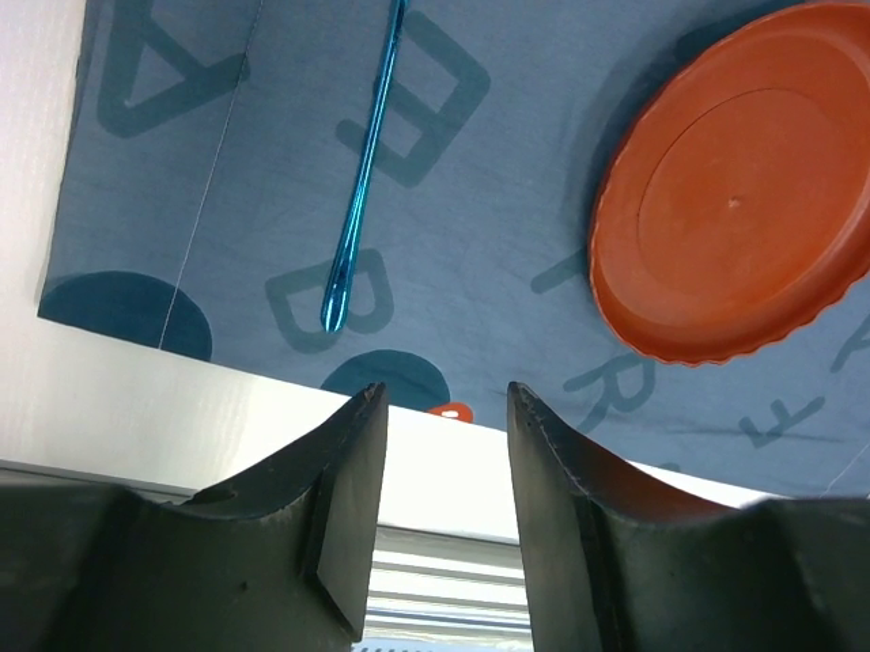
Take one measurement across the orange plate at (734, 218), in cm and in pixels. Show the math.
True size ≈ 16.7 cm
Edges: (729, 35), (729, 359)
Size in the image = 359 - 35 = 324 px
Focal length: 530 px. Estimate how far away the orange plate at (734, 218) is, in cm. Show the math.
Depth = focal length × true size / size in the image = 530 × 16.7 / 324 = 27.3 cm
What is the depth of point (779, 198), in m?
0.267
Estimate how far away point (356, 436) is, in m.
0.102
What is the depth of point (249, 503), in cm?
6.7
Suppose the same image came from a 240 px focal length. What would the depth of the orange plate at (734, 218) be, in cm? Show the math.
Depth = focal length × true size / size in the image = 240 × 16.7 / 324 = 12.4 cm
